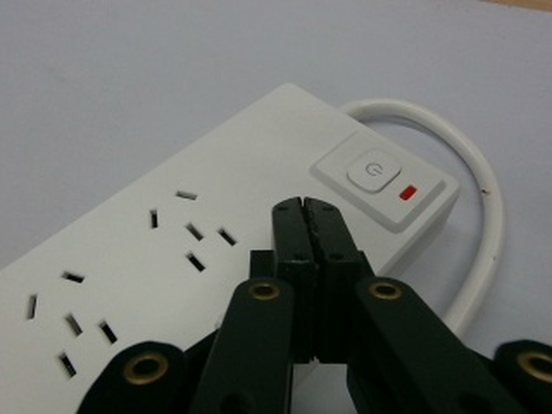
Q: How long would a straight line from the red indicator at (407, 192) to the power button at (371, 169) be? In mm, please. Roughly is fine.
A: Around 14 mm.
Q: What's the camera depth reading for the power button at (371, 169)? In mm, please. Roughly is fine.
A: Around 128 mm.
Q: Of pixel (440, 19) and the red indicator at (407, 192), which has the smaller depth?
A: The red indicator at (407, 192).
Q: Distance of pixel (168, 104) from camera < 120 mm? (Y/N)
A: N.
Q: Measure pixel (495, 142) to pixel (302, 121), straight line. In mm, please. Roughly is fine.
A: Around 89 mm.
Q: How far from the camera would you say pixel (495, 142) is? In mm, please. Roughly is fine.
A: Around 167 mm.
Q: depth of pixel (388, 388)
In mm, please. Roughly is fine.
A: Around 60 mm.
